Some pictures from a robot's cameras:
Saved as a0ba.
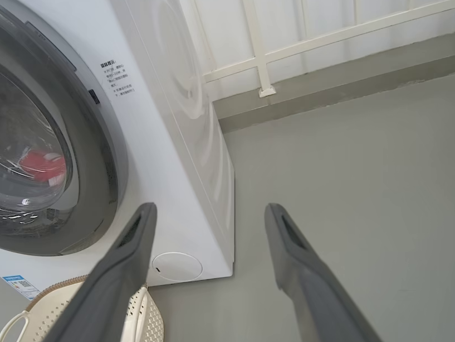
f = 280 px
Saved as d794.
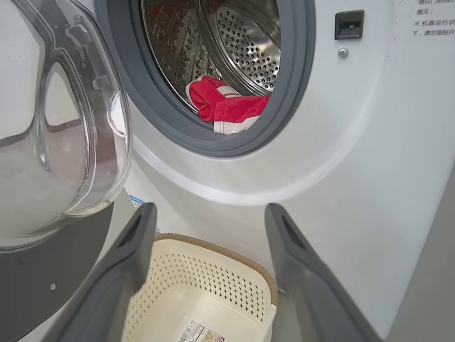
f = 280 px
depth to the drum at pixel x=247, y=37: 63.5 cm
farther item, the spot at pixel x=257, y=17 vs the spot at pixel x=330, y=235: the spot at pixel x=257, y=17
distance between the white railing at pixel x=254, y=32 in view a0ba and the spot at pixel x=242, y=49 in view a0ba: 9.1 cm
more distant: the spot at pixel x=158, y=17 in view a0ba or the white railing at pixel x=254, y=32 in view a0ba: the white railing at pixel x=254, y=32 in view a0ba
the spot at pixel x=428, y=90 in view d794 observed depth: 21.8 cm
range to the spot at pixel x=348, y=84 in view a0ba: 109.8 cm
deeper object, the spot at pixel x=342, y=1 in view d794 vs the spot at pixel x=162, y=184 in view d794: the spot at pixel x=162, y=184 in view d794
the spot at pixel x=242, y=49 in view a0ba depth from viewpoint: 116.6 cm
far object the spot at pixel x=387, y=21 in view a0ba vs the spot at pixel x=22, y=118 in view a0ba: the spot at pixel x=387, y=21 in view a0ba
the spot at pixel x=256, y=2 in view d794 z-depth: 58.0 cm
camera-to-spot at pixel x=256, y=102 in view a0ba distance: 119.6 cm
